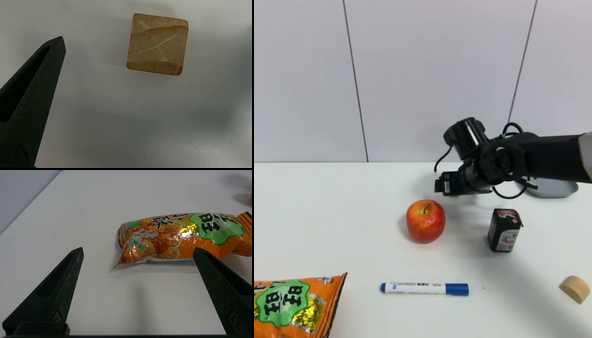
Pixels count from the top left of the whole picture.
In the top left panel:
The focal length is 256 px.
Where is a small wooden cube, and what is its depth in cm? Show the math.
Pixel: (157, 43)
Endpoints: (129, 40), (185, 48)
Apparent size = sqrt((185 - 129)**2 + (48 - 40)**2) = 57 px
True size ~ 2.4 cm
Depth = focal length * true size / apparent size = 256 * 2.4 / 57 = 10.8 cm
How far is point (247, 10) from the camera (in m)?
0.139
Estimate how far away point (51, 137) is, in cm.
14.7
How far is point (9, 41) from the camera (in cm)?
15.0
